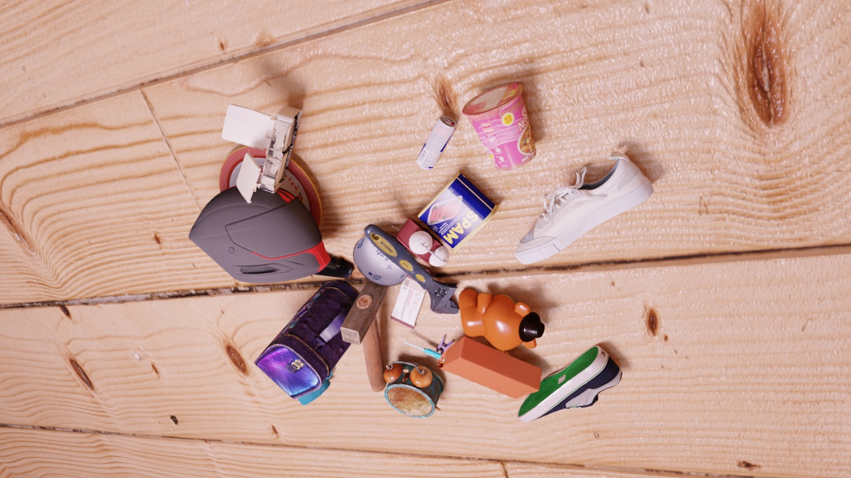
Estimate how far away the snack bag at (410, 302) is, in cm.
121.7
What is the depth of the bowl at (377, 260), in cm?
116.6
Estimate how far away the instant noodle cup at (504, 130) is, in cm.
93.8
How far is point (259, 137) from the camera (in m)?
0.975
